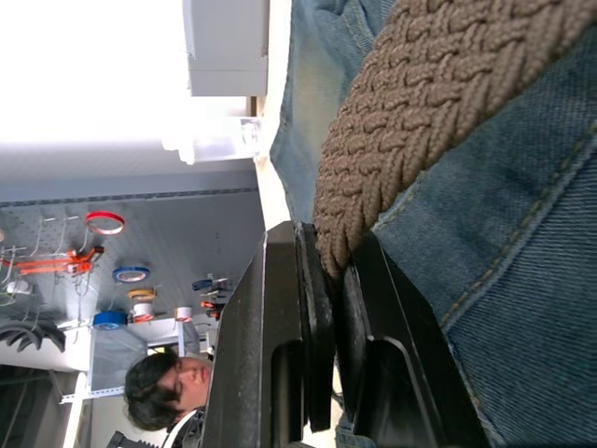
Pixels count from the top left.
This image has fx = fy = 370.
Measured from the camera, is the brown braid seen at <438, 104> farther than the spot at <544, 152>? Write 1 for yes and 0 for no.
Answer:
0
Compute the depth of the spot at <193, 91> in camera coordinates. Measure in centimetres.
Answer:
54.5 centimetres.
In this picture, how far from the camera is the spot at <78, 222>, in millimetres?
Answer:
869 millimetres.
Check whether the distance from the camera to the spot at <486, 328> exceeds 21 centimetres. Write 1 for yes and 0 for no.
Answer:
0
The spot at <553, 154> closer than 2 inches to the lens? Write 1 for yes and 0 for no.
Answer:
0
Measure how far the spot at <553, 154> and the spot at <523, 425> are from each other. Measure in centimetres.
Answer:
8.2 centimetres.
